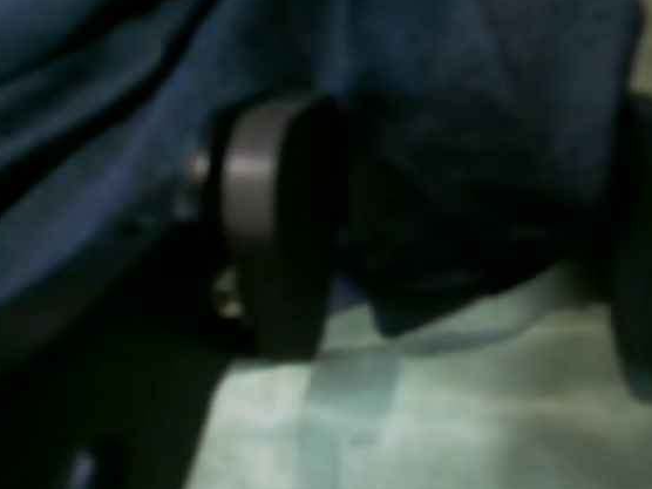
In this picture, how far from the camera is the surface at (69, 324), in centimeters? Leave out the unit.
7.0
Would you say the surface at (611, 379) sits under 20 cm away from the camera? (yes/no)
yes
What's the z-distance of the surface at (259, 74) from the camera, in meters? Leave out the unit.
0.132
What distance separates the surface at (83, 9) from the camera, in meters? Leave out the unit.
0.153
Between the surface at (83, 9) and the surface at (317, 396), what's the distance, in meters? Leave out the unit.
0.101
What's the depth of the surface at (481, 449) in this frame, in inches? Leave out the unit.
4.9
